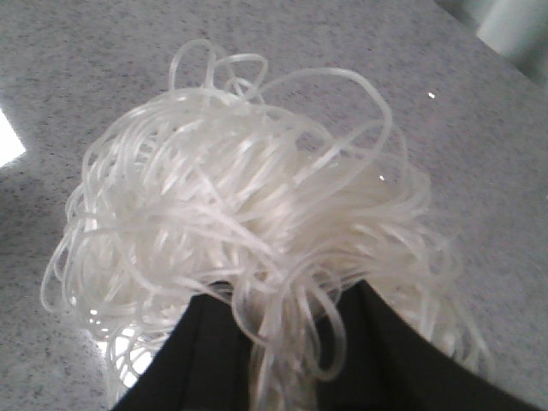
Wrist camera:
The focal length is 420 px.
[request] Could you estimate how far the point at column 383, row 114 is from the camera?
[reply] 44.7 cm
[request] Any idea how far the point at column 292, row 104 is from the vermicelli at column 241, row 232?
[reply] 35.9 cm
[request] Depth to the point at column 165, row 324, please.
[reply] 12.7 cm
